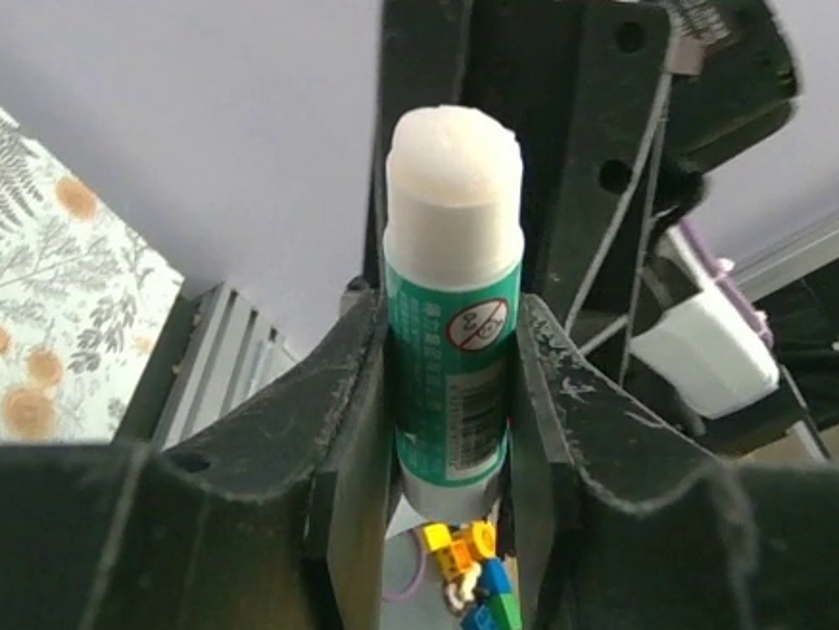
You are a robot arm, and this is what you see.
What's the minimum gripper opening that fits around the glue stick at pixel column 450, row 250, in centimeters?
about 1.8 centimeters
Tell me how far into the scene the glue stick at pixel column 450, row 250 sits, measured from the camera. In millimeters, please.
about 106 millimeters
